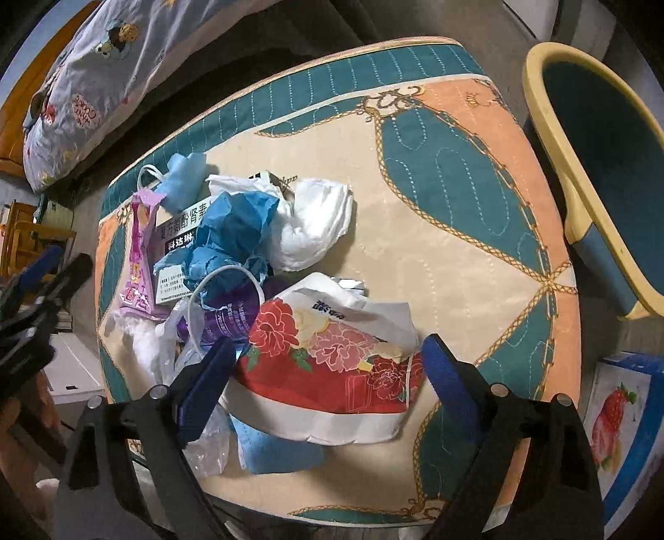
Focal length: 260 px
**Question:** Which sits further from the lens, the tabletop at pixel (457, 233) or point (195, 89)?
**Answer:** point (195, 89)

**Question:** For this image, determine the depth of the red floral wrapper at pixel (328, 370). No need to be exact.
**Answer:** around 105 mm

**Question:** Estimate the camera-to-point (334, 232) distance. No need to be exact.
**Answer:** around 142 mm

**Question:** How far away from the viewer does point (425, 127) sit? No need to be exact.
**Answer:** around 145 mm

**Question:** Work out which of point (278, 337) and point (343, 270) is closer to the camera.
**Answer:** point (278, 337)

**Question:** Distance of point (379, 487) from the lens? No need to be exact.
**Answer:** around 123 mm

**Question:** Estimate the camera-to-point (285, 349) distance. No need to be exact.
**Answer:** around 103 mm

